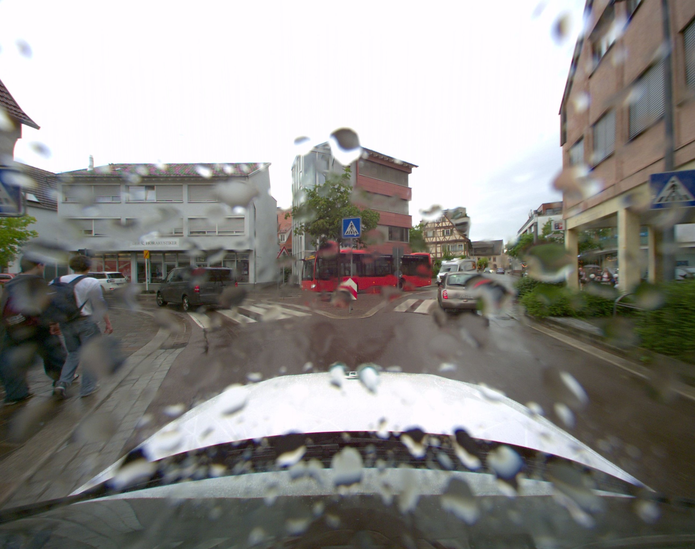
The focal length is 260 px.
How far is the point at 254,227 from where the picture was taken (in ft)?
73.5

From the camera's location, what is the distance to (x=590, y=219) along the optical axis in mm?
9415

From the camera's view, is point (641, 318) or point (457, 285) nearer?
point (641, 318)

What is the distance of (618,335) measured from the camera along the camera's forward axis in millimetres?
5011

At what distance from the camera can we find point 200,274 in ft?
33.8

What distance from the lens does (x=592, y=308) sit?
7232 millimetres

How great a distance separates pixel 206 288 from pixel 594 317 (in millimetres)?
12747

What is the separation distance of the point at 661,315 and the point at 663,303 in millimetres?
189

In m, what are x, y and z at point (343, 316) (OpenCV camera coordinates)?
(-0.31, 1.49, 8.99)

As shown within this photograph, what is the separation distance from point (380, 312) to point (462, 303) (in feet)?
9.00

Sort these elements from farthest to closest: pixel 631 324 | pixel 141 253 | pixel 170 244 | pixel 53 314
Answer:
pixel 141 253, pixel 170 244, pixel 631 324, pixel 53 314

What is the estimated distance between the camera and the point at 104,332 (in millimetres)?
3327

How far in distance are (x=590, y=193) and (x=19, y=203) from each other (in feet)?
47.4

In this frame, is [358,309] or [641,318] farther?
[358,309]

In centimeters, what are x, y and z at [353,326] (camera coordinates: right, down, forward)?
(4, 144, 712)

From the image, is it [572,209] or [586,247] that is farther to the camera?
[586,247]

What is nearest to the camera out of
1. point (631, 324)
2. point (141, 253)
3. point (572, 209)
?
point (631, 324)

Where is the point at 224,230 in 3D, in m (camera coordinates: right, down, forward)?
(-10.45, -3.44, 21.31)

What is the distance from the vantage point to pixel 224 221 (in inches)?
836

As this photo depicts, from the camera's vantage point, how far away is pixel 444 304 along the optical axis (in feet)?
29.3

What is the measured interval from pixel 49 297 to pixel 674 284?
830 cm

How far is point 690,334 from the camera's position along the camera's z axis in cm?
345

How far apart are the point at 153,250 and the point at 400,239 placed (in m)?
23.2
